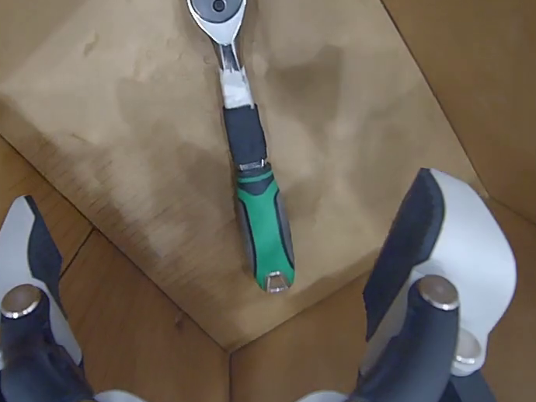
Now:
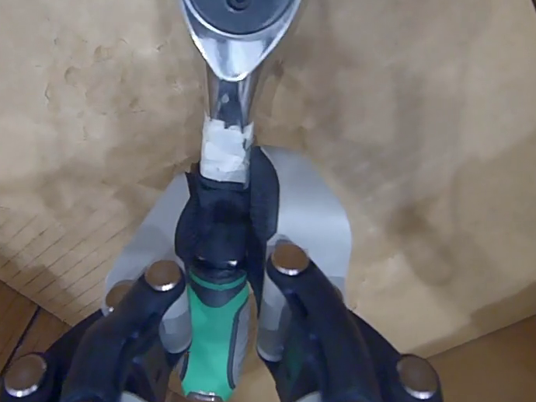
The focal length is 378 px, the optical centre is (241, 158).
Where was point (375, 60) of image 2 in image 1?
[315, 47]
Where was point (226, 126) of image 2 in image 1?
[230, 71]
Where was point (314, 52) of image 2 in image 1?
[283, 43]
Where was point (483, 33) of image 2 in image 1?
[370, 33]
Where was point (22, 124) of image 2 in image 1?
[113, 82]
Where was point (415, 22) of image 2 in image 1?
[334, 28]
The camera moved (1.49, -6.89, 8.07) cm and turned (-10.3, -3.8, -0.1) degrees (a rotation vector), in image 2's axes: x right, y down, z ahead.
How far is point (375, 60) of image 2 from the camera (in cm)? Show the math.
In image 1: (315, 47)
Lens distortion: small
Corrected for the turn = (315, 47) rotated by (10.3, 3.8, 0.1) degrees = (348, -34)
Parallax in y = -34 - 60 = -94 px
Pixels from centre = -34 - 158 = -192 px
Depth = (focal length × move down - pixels from centre × move ahead) / parallax = (378 × (-6.89) - (-192) × 8.07) / (-94) = (-2604.42 - (-1549.44)) / (-94) = -1054.98 / (-94) = 11.2 cm
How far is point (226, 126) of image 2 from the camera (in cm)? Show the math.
In image 1: (230, 71)
Lens distortion: small
Corrected for the turn = (230, 71) rotated by (10.3, 3.8, 0.1) degrees = (255, -5)
Parallax in y = -5 - 126 = -131 px
Pixels from centre = -5 - 158 = -163 px
Depth = (focal length × move down - pixels from centre × move ahead) / parallax = (378 × (-6.89) - (-163) × 8.07) / (-131) = (-2604.42 - (-1315.41)) / (-131) = -1289.01 / (-131) = 9.8 cm
